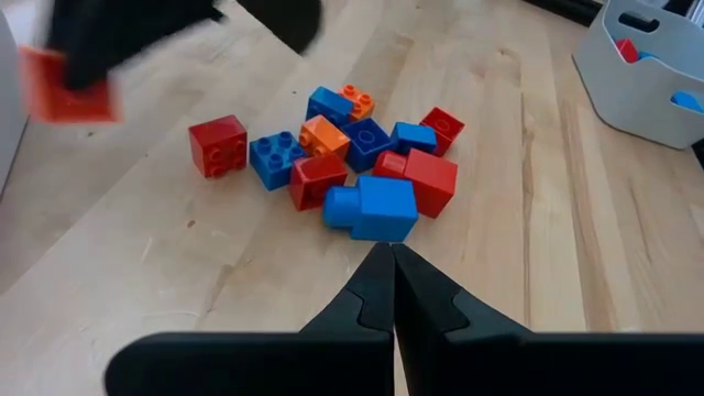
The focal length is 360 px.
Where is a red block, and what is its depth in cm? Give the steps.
Pixel: (218, 136)
Endpoints: (193, 155), (246, 139)
Size in the image = √((246 - 193)² + (155 - 139)²) = 55 px
Actual size ≈ 3.6 cm
Depth = focal length × actual size / size in the image = 360 × 3.6 / 55 = 23.6 cm
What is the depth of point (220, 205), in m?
0.232
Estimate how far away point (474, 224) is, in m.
0.277
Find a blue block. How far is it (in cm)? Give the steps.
Pixel: (275, 150)
Endpoints: (256, 171), (298, 144)
Size in the image = √((298 - 256)² + (171 - 144)²) = 50 px
Actual size ≈ 3.4 cm
Depth = focal length × actual size / size in the image = 360 × 3.4 / 50 = 24.5 cm
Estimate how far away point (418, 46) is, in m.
0.419
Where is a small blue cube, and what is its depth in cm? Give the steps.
Pixel: (328, 105)
Endpoints: (309, 102), (351, 112)
Size in the image = √((351 - 309)² + (112 - 102)²) = 43 px
Actual size ≈ 3.3 cm
Depth = focal length × actual size / size in the image = 360 × 3.3 / 43 = 27.6 cm
